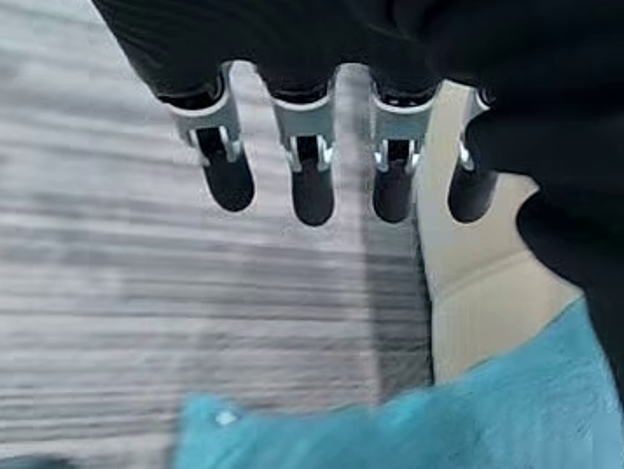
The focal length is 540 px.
distance camera to pixel (331, 41) ... 10 cm.
distance camera to pixel (231, 165) ... 17 cm.
distance camera to pixel (137, 37) ... 10 cm.
distance camera to pixel (303, 181) ... 18 cm.
distance camera to pixel (415, 4) ... 7 cm.
distance camera to pixel (294, 91) ... 14 cm.
